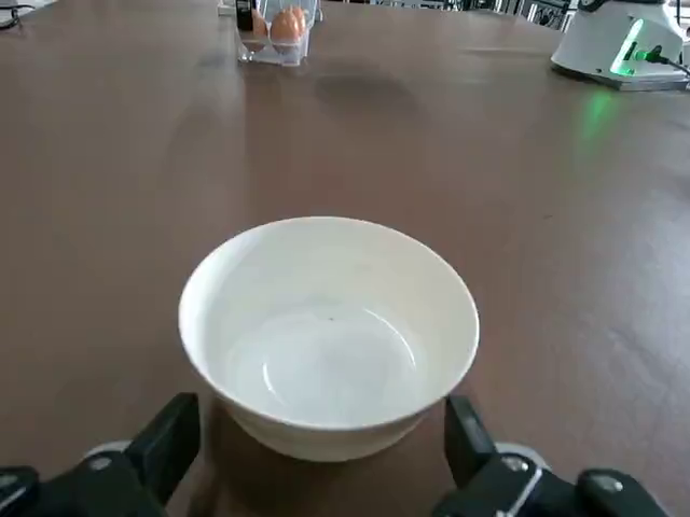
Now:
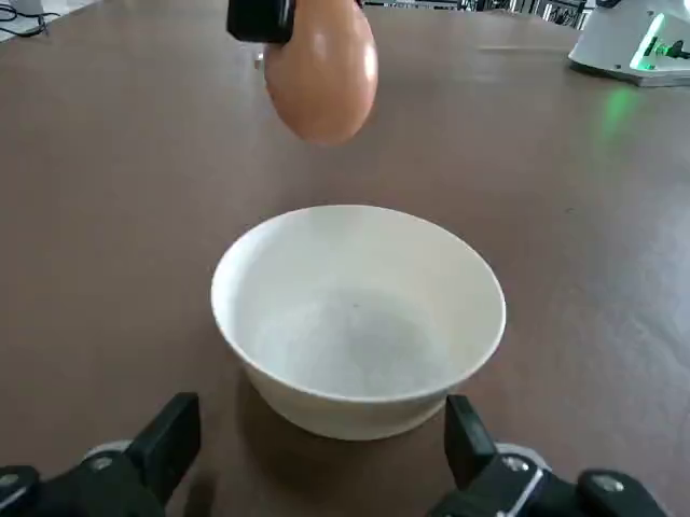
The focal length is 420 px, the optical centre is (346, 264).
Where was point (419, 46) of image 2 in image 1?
[404, 46]
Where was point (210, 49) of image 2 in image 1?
[191, 46]
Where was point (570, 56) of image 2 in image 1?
[553, 59]
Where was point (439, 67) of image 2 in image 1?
[423, 68]
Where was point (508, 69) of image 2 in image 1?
[491, 71]
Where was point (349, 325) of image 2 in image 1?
[324, 341]
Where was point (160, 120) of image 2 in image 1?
[136, 122]
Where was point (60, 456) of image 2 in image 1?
hidden
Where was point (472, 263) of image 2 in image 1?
[446, 280]
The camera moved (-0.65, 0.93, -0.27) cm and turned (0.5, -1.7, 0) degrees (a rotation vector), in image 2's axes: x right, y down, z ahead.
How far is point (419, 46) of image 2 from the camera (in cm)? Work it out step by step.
Match in image 1: (404, 46)
Lens distortion: small
Corrected for the turn = (404, 46) rotated by (-0.5, 1.7, 0) degrees = (416, 50)
Shift in y = 50 - 46 = 4 px, too small to triangulate
Depth by eye ≈ 78.7 cm
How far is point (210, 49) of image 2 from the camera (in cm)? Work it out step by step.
Match in image 1: (191, 46)
Lens distortion: small
Corrected for the turn = (191, 46) rotated by (-0.5, 1.7, 0) degrees = (206, 53)
Shift in x = 206 - 210 = -4 px, too small to triangulate
Depth by eye ≈ 68.8 cm
